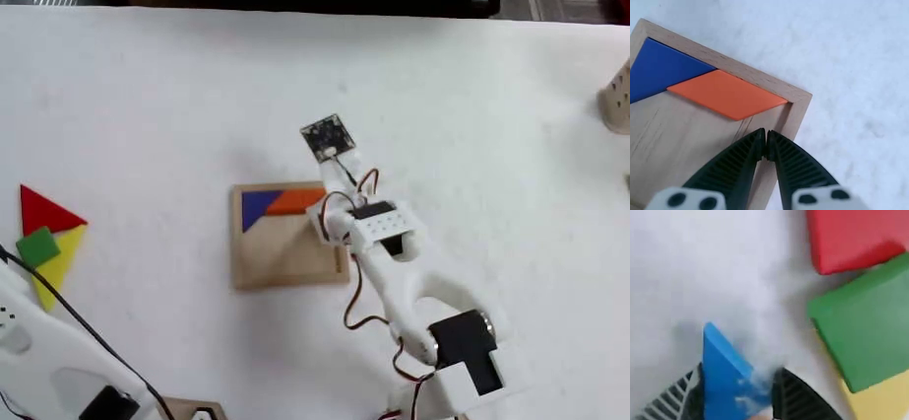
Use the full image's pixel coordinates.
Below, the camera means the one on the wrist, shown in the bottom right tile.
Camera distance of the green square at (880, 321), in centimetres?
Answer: 11.2 cm
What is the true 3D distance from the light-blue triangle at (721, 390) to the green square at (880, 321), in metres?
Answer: 0.055 m
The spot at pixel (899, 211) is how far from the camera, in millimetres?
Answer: 106 mm
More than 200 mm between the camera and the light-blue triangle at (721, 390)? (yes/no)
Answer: no
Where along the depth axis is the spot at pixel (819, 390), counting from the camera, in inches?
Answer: 5.7 in
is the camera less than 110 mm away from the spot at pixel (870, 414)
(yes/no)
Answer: no
